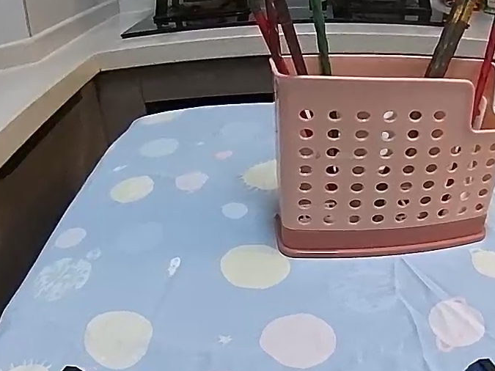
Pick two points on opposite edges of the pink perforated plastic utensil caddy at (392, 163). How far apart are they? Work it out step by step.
True span ≈ 16.0 cm
Edge pixels: (390, 55), (394, 253)
Apparent span = √((394 - 390)² + (253 - 55)²) = 198 px
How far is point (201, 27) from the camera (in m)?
0.867
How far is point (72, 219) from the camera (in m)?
0.411
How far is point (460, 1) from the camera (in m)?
0.303
